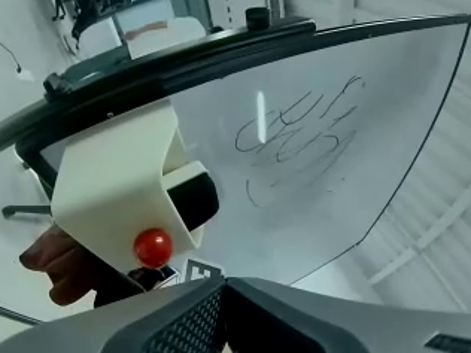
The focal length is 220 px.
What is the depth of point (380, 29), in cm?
25.4
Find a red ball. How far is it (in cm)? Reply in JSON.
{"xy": [149, 246], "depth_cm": 16.0}
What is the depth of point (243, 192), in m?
0.37
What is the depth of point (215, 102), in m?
0.24
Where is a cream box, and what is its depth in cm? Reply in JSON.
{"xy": [122, 180], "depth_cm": 14.4}
